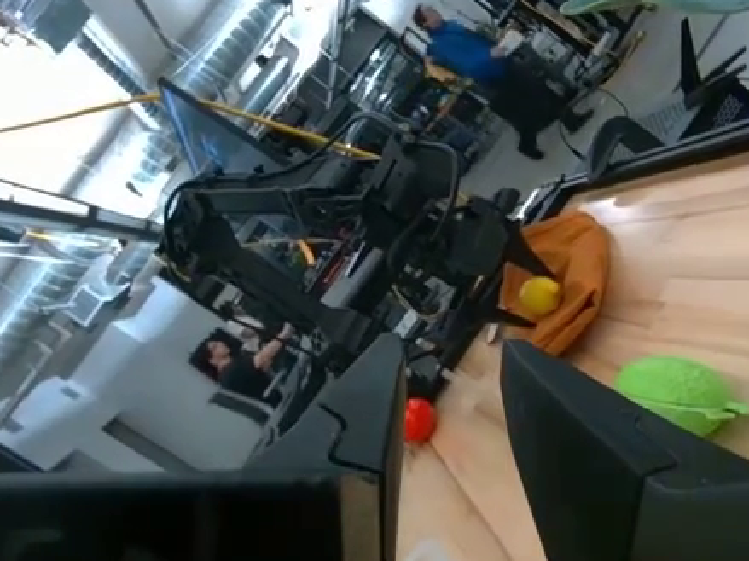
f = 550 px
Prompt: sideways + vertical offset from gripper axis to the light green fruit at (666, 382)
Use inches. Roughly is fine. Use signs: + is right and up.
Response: 6, -5

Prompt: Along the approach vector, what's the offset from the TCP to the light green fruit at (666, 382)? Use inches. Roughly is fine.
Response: 7

